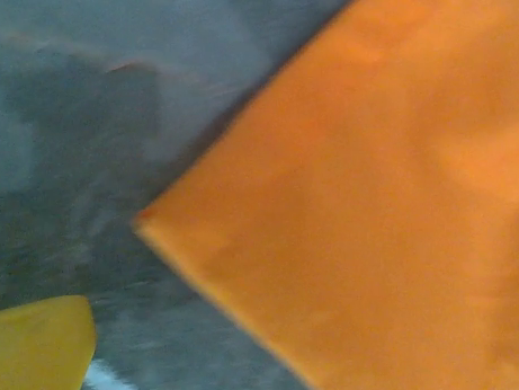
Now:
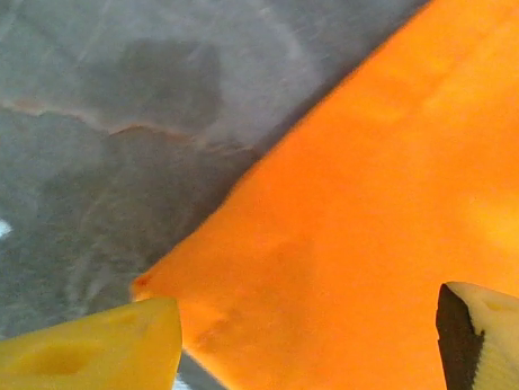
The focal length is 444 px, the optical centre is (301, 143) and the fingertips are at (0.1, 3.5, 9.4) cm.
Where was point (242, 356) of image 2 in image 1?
[247, 283]
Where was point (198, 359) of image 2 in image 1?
[205, 286]
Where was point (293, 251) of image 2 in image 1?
[285, 187]
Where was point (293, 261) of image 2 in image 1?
[286, 196]
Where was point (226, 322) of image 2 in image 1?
[228, 252]
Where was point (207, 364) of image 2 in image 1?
[215, 291]
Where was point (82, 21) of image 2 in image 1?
out of view
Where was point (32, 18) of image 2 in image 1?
out of view
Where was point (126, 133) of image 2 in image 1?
[122, 71]
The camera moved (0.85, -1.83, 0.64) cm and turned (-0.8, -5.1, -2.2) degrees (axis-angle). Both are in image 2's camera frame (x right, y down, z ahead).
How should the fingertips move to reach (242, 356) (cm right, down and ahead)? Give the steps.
Same point in image 1: (247, 283)
Lens distortion: small
With the camera's turn undone = (247, 283) rotated by (0.8, 5.1, 2.2) degrees = (282, 274)
Shift in y = 274 - 356 = -82 px
Pixels from centre = 274 - 143 = 131 px
Depth = (focal length * move down - pixels from centre * move ahead) / shift = (444 * (-1.83) - 131 * 0.64) / (-82) = (-812.52 - 83.84) / (-82) = -896.36 / (-82) = 10.9 cm
Right of the camera = (x - centre x) * depth / focal length = (242 - 301) * 10.9 / 444 = -1.4 cm
Down from the camera = (y - centre y) * depth / focal length = (356 - 143) * 10.9 / 444 = 5.2 cm
From the fingertips = (right, down, depth) - fingertips = (-1.4, 5.2, 10.9) - (0.1, 3.5, 9.4) = (-1.5, 1.7, 1.5) cm
Between the fingers? no
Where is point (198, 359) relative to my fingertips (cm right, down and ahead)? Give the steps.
Same point in image 1: (205, 286)
Lens distortion: small
With the camera's turn undone = (205, 286) rotated by (0.8, 5.1, 2.2) degrees = (241, 274)
Shift in y = 274 - 359 = -85 px
Pixels from centre = 274 - 143 = 131 px
Depth = (focal length * move down - pixels from centre * move ahead) / shift = (444 * (-1.83) - 131 * 0.64) / (-85) = (-812.52 - 83.84) / (-85) = -896.36 / (-85) = 10.5 cm
Right of the camera = (x - centre x) * depth / focal length = (198 - 301) * 10.5 / 444 = -2.4 cm
Down from the camera = (y - centre y) * depth / focal length = (359 - 143) * 10.5 / 444 = 5.1 cm
From the fingertips = (right, down, depth) - fingertips = (-2.4, 5.1, 10.5) - (0.1, 3.5, 9.4) = (-2.5, 1.6, 1.1) cm
Between the fingers? no
